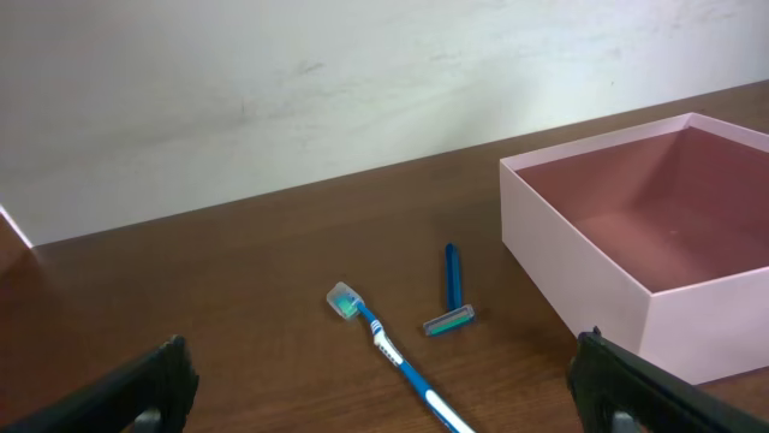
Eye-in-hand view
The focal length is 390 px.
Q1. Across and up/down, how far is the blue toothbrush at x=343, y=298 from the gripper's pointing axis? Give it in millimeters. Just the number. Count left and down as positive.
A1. 39, 151

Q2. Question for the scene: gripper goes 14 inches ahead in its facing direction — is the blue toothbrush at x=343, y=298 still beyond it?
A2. No

